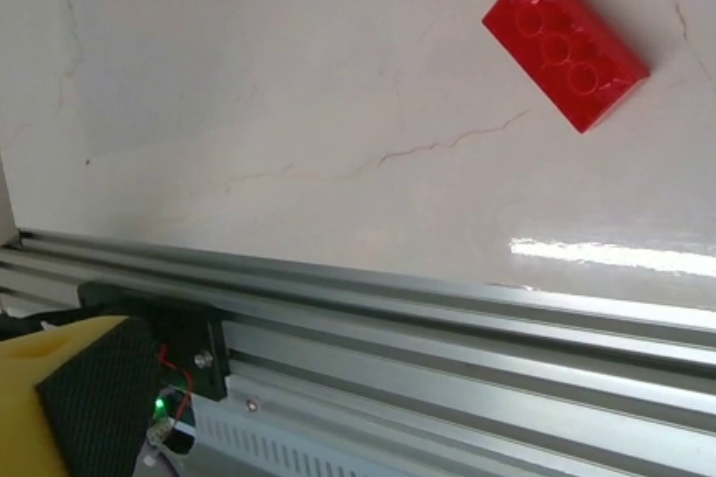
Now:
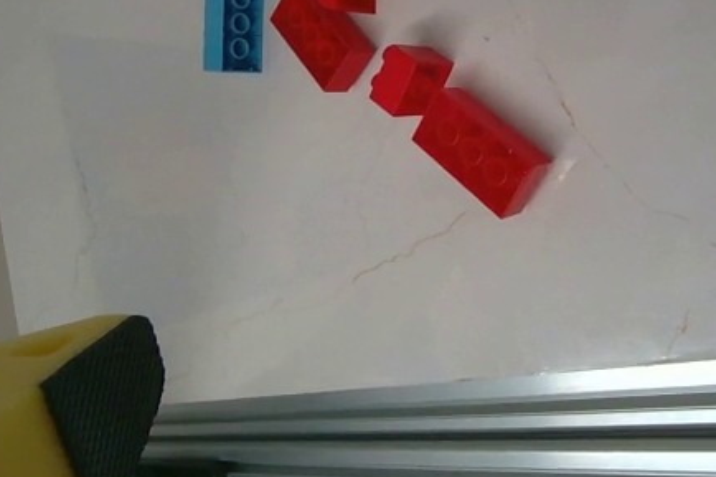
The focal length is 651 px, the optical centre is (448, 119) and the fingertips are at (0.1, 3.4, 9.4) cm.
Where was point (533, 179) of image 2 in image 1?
[627, 93]
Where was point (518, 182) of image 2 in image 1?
[610, 96]
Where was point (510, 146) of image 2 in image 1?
[605, 50]
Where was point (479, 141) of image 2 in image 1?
[568, 38]
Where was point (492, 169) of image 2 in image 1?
[579, 74]
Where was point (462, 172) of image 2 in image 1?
[540, 70]
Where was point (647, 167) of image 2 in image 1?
out of view
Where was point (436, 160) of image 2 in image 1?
[508, 50]
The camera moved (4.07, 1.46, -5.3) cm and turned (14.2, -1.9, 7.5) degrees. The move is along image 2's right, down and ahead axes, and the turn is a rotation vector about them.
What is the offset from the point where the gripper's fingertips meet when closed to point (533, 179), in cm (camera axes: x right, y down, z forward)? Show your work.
In image 1: (627, 93)
Lens distortion: small
Corrected for the turn = (627, 93) rotated by (-14.2, 1.9, -7.5) degrees = (659, 231)
Shift in x = 659 - 533 = 126 px
Pixels from centre = 659 - 448 = 211 px
Depth = (focal length * move right - pixels from centre * move ahead) / shift = (651 * 4.07 - 211 * (-5.3)) / 126 = (2649.57 - (-1118.3)) / 126 = 3767.87 / 126 = 29.9 cm
Right of the camera = (x - centre x) * depth / focal length = (533 - 448) * 29.9 / 651 = 3.9 cm
Down from the camera = (y - centre y) * depth / focal length = (179 - 119) * 29.9 / 651 = 2.8 cm
From the fingertips = (right, down, depth) - fingertips = (3.9, 2.8, 29.9) - (0.1, 3.4, 9.4) = (3.8, -0.6, 20.5) cm
Is that point where the fingertips would close? no
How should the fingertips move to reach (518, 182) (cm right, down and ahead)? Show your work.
In image 1: (610, 96)
Lens distortion: small
Corrected for the turn = (610, 96) rotated by (-14.2, 1.9, -7.5) degrees = (643, 236)
Shift in x = 643 - 518 = 125 px
Pixels from centre = 643 - 448 = 195 px
Depth = (focal length * move right - pixels from centre * move ahead) / shift = (651 * 4.07 - 195 * (-5.3)) / 125 = (2649.57 - (-1033.5)) / 125 = 3683.07 / 125 = 29.5 cm
Right of the camera = (x - centre x) * depth / focal length = (518 - 448) * 29.5 / 651 = 3.2 cm
Down from the camera = (y - centre y) * depth / focal length = (182 - 119) * 29.5 / 651 = 2.9 cm
From the fingertips = (right, down, depth) - fingertips = (3.2, 2.9, 29.5) - (0.1, 3.4, 9.4) = (3.1, -0.5, 20.1) cm
Is that point where the fingertips would close? no
